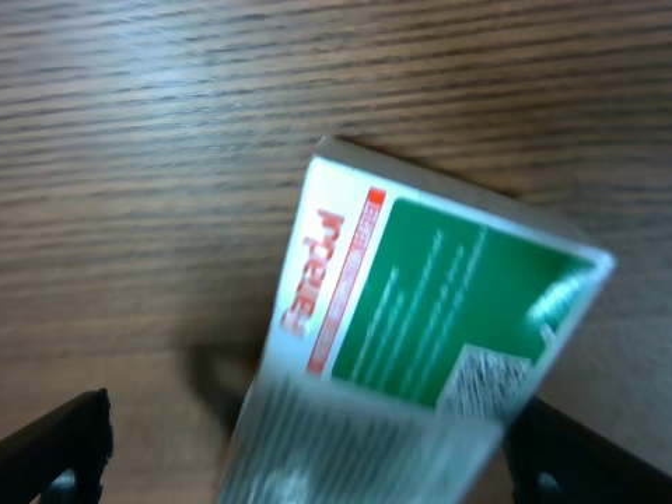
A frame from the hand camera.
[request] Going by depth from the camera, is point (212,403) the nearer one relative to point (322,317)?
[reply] nope
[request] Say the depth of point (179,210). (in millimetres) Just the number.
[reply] 109
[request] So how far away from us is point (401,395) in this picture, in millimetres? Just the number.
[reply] 86
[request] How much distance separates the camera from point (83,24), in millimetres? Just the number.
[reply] 96
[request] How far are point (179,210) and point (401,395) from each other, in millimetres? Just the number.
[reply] 66
